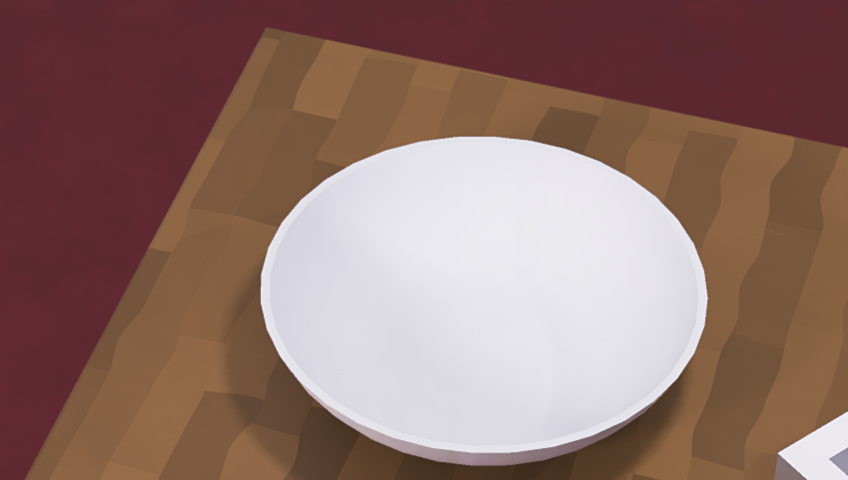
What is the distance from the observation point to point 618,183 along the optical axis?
105.4 cm

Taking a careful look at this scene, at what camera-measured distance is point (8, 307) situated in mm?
2157

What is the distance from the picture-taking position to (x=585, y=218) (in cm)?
106.3

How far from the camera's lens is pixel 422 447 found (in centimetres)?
96.2

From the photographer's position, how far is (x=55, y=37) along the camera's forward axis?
93.62 inches

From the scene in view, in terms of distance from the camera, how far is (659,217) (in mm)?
1042

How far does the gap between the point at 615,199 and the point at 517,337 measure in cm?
6.2

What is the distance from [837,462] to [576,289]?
279 mm

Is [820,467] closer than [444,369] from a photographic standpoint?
Yes

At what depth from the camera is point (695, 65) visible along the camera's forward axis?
93.05 inches

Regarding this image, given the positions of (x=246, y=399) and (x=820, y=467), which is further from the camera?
(x=246, y=399)

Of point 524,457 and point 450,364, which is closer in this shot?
point 524,457

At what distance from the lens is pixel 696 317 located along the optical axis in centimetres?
100.4

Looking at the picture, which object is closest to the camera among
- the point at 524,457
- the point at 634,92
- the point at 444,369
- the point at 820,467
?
the point at 820,467

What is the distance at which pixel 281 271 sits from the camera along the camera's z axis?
1.03 meters

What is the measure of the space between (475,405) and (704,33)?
1406mm

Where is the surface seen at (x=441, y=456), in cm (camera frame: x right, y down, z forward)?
(0.6, 7.1, 96.6)

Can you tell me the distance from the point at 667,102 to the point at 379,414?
4.416 feet

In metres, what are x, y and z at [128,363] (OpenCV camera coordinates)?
(-0.105, 0.044, 1.039)

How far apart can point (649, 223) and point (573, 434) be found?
0.11 metres

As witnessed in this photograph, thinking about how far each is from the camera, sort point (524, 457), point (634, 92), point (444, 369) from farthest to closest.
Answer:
point (634, 92)
point (444, 369)
point (524, 457)

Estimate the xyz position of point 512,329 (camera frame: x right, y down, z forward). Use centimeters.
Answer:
(3.2, 3.2, 104.8)

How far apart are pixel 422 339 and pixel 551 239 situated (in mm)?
64
